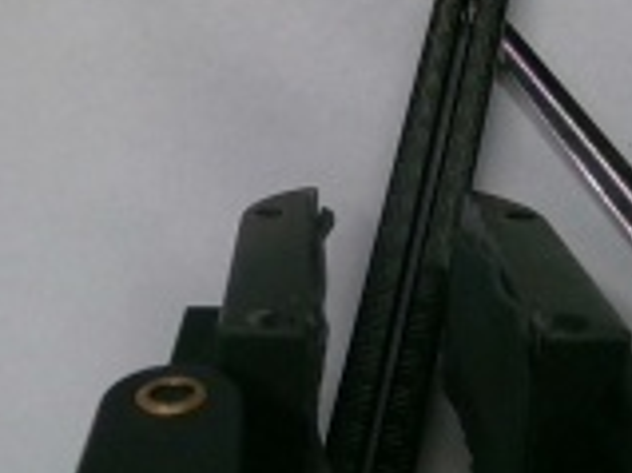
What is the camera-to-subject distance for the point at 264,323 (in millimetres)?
73

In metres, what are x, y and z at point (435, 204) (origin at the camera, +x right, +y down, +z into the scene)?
(0.015, -0.004, 0.112)

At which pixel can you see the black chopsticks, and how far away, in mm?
[439,172], 120 mm

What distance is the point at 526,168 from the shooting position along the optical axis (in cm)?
12.3

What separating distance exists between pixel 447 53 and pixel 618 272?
0.131ft

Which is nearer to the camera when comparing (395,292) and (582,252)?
(395,292)

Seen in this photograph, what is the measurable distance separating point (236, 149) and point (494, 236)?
0.053m

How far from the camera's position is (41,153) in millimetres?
130

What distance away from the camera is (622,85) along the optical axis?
12.7 centimetres

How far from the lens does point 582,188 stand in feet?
0.398

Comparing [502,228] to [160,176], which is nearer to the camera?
[502,228]

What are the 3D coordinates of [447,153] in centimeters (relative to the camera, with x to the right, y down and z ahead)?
(1.9, -1.2, 12.3)

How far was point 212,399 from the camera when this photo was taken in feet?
0.218

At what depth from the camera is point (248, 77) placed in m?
0.132

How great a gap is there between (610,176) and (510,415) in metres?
0.059

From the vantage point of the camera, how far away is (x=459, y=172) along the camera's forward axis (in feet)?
0.399

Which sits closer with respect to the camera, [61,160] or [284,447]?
[284,447]
